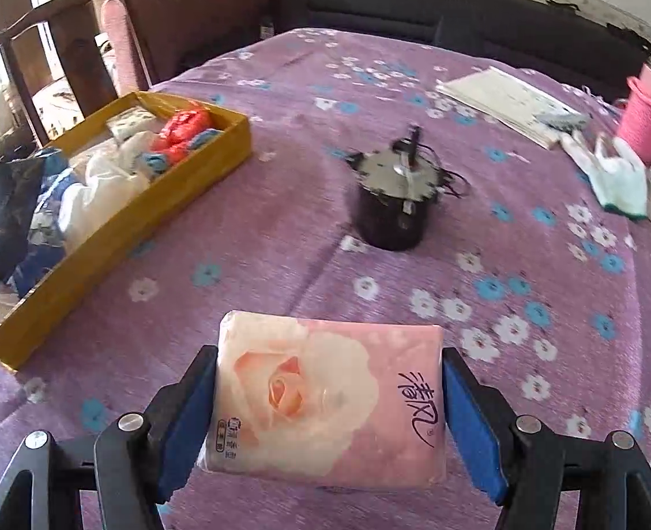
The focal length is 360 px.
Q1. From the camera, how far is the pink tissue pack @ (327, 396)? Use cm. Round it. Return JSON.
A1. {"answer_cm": 10}

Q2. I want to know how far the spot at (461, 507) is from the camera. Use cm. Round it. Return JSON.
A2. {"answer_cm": 15}

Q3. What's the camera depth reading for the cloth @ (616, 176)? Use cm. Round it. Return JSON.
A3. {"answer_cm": 28}

